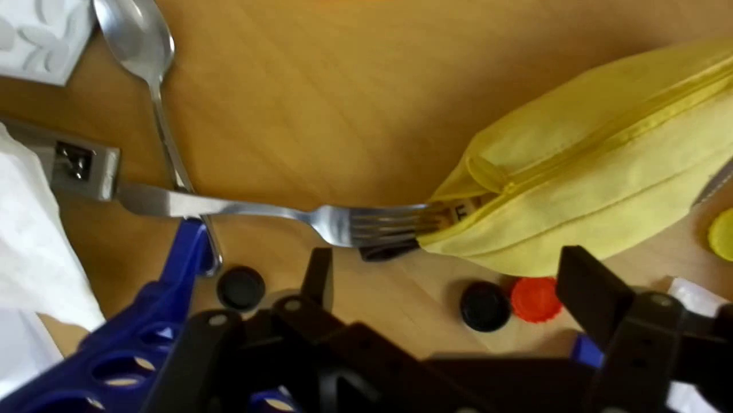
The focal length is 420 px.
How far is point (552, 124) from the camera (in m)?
0.216
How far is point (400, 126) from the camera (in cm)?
25.8
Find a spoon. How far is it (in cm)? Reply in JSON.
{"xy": [137, 41], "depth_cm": 26.1}
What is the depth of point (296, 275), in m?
0.283
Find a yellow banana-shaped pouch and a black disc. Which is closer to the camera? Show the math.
Yellow banana-shaped pouch: pixel (572, 172), depth: about 20.8 cm
Black disc: pixel (484, 307), depth: about 26.1 cm
Compare the depths: 20.8 < 26.1
Closer: yellow banana-shaped pouch
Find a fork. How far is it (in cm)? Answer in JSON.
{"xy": [338, 225], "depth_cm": 25.4}
